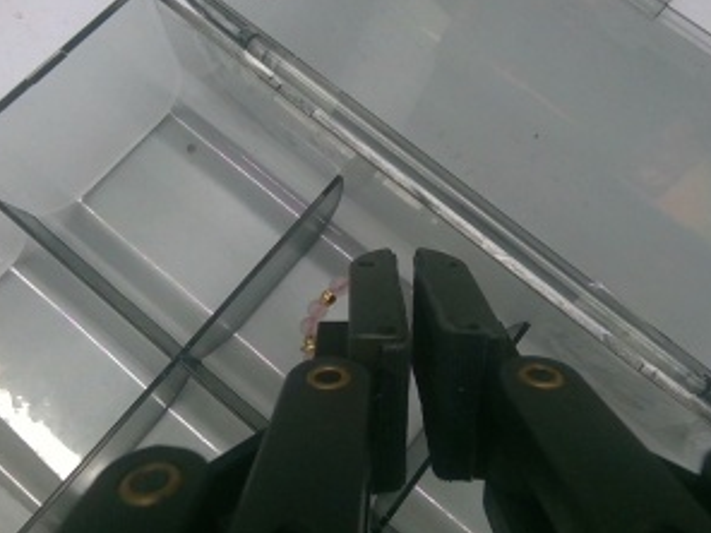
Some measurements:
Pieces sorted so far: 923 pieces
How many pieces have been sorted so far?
So far, 923 pieces have been sorted.
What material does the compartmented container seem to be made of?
It seems to be made of transparent plastic.
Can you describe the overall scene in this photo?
A dark two-fingered gripper reaches over a see-through, greyish box split into compartments. A string of pink and gold beads is partly visible behind the gripper, and some of the other compartments look empty.
From the camera's point of view, which is nearer: pixel 299,442 or pixel 154,106?
pixel 299,442
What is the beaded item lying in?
It is lying in a compartment of the clear box.
